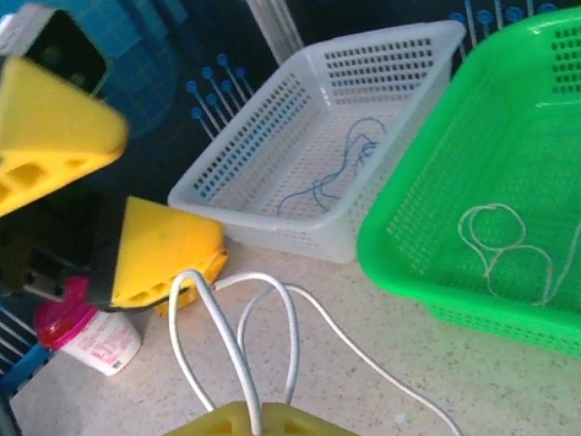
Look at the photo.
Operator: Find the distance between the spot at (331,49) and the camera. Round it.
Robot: around 72 centimetres
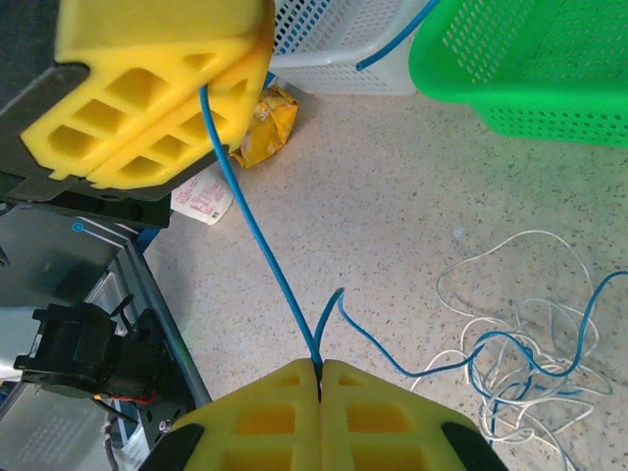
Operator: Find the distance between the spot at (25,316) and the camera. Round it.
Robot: around 37 centimetres
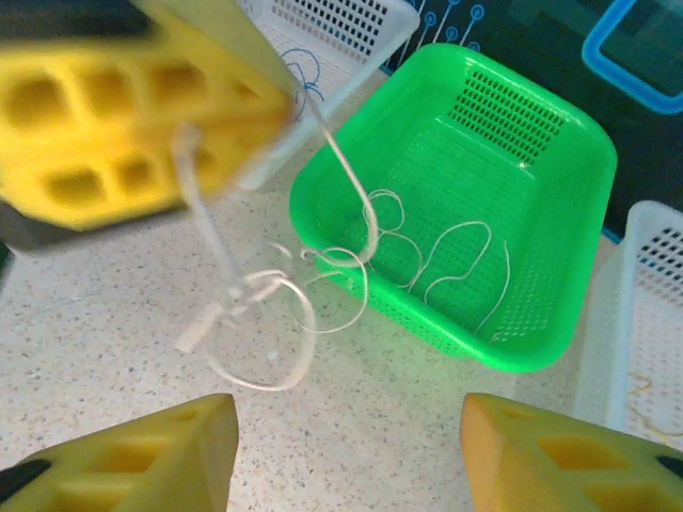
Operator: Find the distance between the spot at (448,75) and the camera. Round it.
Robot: around 53 centimetres
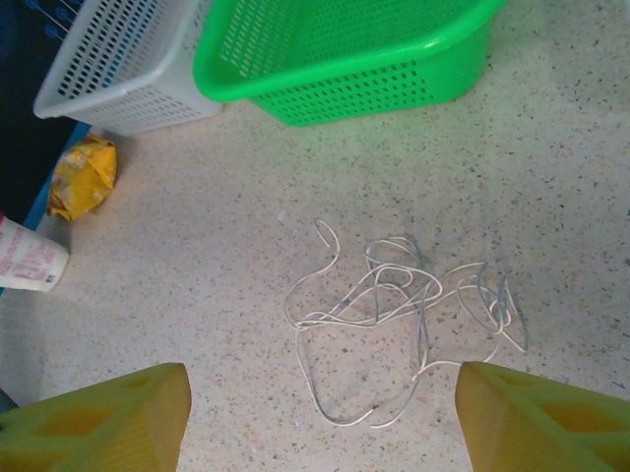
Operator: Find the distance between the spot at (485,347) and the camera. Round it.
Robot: around 24 centimetres
